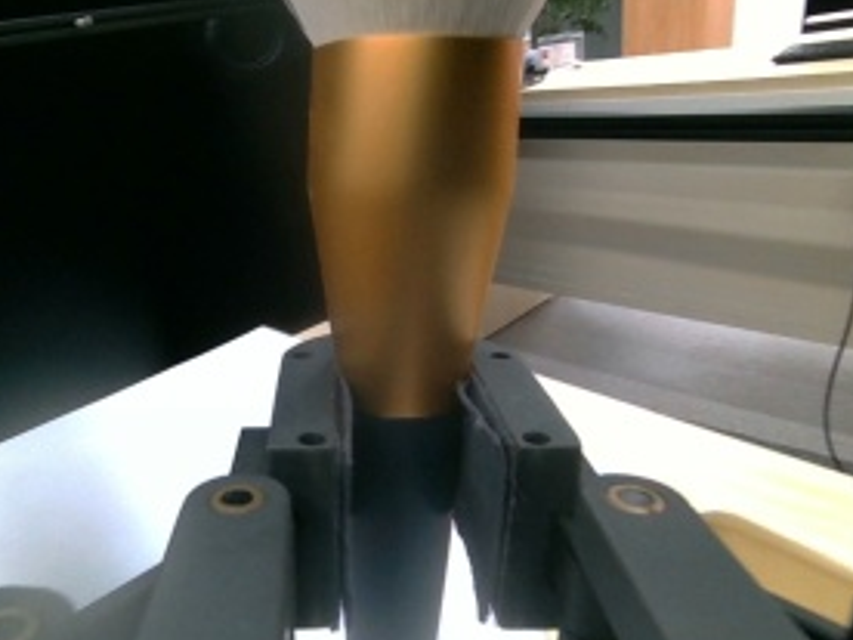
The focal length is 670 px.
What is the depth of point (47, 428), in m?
0.549
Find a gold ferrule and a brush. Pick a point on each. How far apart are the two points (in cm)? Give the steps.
Gold ferrule: pixel (415, 94), depth ≈ 7.2 cm
Brush: pixel (415, 41), depth ≈ 7.0 cm
Gap in the image plane ≈ 0.5 cm
Depth gap = 7.2 - 7.0 = 0.2 cm
Distance = √(gap in the image plane² + depth gap²) = √(0.5² + 0.2²) = 0.5 cm
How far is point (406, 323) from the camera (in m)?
0.083
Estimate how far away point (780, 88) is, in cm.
109.9
